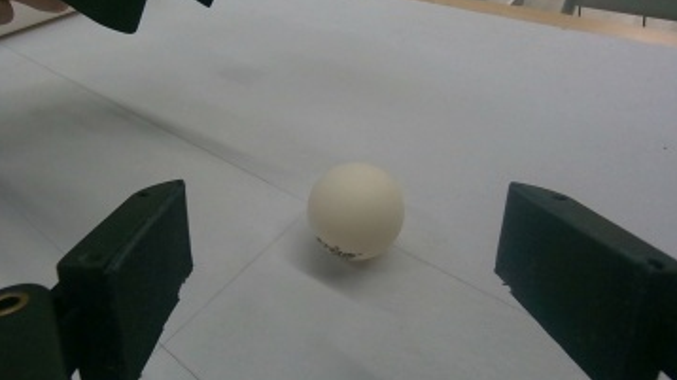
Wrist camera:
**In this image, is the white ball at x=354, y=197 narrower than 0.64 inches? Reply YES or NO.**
NO

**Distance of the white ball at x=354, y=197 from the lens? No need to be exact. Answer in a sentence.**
From the viewpoint of this photo, the white ball at x=354, y=197 is 6 inches away.

